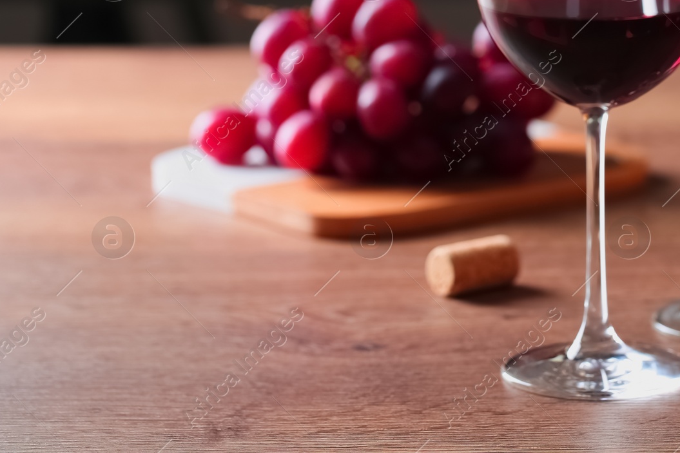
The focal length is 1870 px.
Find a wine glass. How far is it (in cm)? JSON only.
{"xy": [595, 12], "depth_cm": 68.2}
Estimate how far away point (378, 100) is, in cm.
91.9
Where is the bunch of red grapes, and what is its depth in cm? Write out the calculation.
Position in the image: (376, 95)
Endpoints: (196, 117), (549, 107)
Span in the image = sqrt((549 - 196)**2 + (117 - 107)**2) = 353 px
Physical span ~ 17.8 cm
Distance from the camera = focal length * physical span / span in the image = 1870 * 17.8 / 353 = 94.3 cm
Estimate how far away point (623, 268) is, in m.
0.811
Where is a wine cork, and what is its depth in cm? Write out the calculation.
Position in the image: (472, 265)
Endpoints: (425, 275), (517, 256)
Span in the image = sqrt((517 - 425)**2 + (275 - 256)**2) = 94 px
Physical span ~ 3.9 cm
Distance from the camera = focal length * physical span / span in the image = 1870 * 3.9 / 94 = 77.6 cm
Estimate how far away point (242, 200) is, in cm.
88.6
